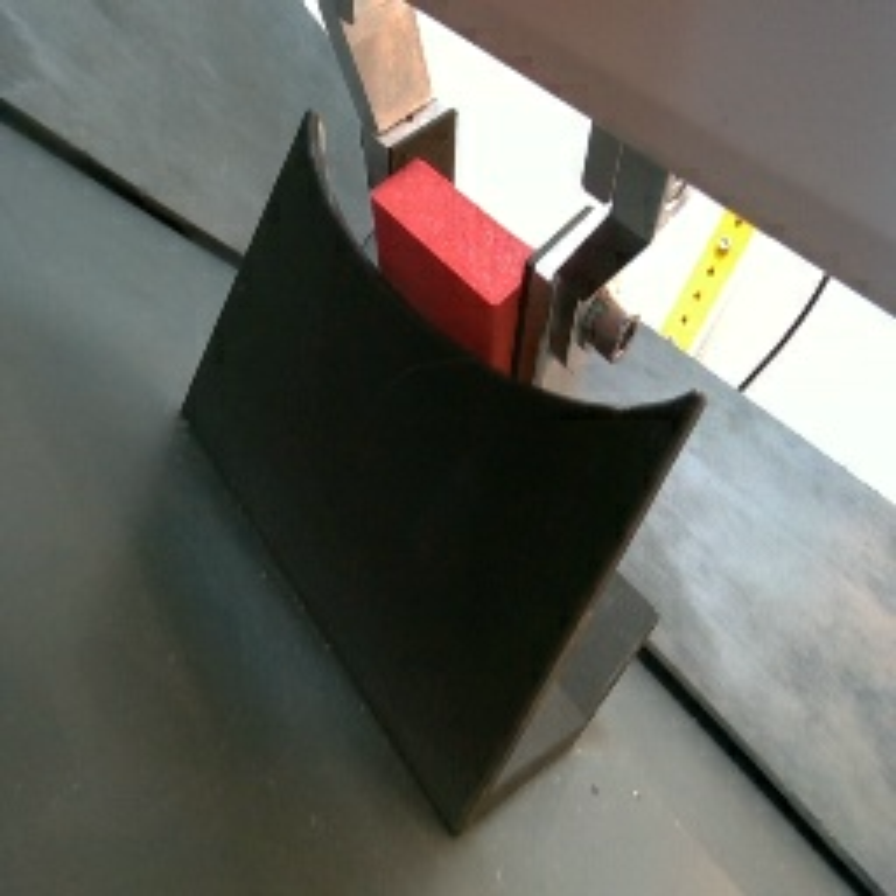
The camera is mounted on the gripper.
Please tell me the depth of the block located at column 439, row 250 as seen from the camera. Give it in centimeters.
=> 11.6 cm
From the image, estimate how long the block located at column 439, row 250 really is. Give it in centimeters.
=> 3.9 cm
